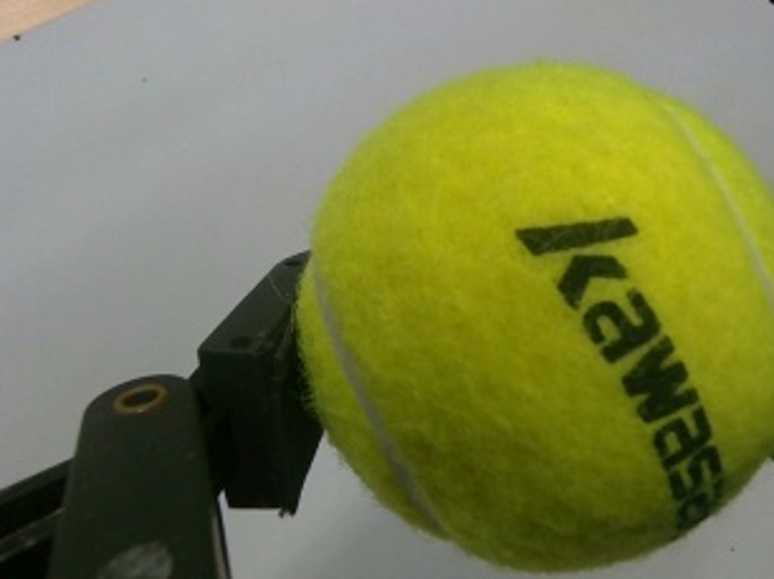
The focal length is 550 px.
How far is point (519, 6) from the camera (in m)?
0.335
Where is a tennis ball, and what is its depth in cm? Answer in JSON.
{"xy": [552, 309], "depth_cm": 4.1}
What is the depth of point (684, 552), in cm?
22.4
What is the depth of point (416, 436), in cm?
4.6
